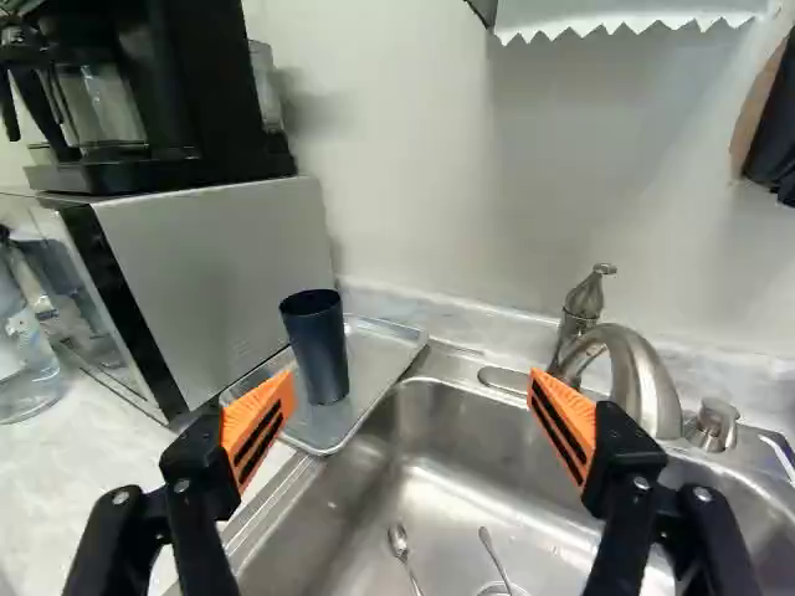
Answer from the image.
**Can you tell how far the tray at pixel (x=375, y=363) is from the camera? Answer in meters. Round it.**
0.56 meters, roughly.

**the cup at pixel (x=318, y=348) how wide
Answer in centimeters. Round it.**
The cup at pixel (x=318, y=348): about 7 centimeters.

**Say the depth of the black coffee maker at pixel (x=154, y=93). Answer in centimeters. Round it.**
Looks like 36 centimeters.

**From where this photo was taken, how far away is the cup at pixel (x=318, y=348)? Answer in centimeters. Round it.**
I'd estimate 42 centimeters.

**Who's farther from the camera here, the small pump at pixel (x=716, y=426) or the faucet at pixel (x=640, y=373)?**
The small pump is further away.

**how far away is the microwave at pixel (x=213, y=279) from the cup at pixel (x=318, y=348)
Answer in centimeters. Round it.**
That's roughly 18 centimeters.

